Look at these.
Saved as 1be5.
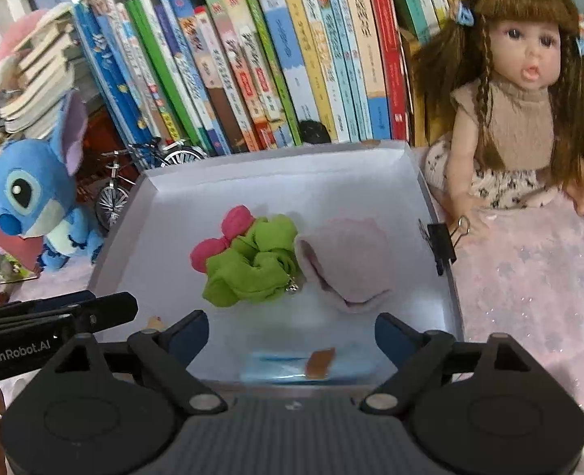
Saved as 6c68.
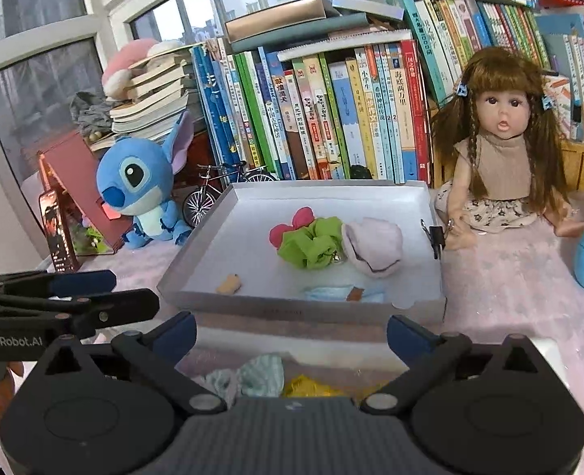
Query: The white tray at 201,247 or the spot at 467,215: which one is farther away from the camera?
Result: the white tray at 201,247
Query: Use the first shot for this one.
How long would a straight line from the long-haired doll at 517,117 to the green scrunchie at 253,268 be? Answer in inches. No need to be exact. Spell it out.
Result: nine inches
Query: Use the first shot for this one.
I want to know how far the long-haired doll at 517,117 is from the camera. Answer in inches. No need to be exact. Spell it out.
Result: seven inches
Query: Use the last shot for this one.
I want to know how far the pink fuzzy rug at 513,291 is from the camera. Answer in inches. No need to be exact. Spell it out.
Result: nine inches
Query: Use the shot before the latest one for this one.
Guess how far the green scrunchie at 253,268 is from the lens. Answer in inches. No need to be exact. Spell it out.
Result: eight inches
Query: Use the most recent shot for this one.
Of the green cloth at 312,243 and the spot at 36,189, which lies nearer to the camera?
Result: the green cloth at 312,243
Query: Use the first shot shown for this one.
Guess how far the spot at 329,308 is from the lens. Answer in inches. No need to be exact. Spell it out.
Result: eight inches
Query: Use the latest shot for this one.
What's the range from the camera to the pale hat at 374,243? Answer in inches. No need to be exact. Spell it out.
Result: twelve inches
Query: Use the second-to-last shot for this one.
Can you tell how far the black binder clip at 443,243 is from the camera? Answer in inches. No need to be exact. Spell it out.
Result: seven inches
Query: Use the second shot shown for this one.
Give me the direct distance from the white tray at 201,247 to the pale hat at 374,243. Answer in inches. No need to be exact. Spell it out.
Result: nine inches
